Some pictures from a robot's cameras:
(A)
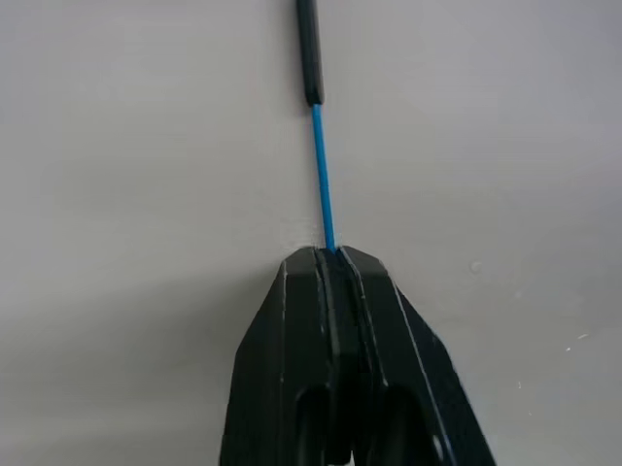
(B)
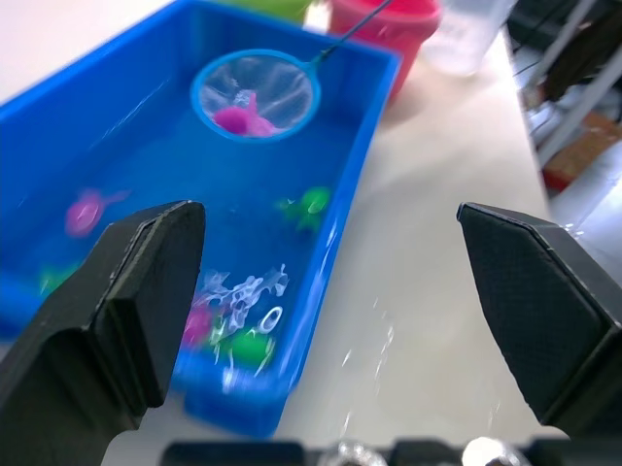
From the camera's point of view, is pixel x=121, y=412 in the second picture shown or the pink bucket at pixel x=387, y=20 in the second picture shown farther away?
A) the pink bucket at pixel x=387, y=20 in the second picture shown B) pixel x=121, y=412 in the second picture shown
A) the pink bucket at pixel x=387, y=20 in the second picture shown
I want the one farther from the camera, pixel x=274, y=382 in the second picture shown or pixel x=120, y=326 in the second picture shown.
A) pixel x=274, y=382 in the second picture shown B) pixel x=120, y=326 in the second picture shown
A) pixel x=274, y=382 in the second picture shown
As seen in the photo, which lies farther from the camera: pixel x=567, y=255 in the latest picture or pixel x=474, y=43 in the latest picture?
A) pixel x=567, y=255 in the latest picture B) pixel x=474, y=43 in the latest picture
B) pixel x=474, y=43 in the latest picture
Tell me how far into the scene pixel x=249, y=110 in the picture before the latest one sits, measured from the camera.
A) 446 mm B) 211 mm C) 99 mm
C) 99 mm
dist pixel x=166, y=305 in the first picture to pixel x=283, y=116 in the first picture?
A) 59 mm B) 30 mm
A) 59 mm
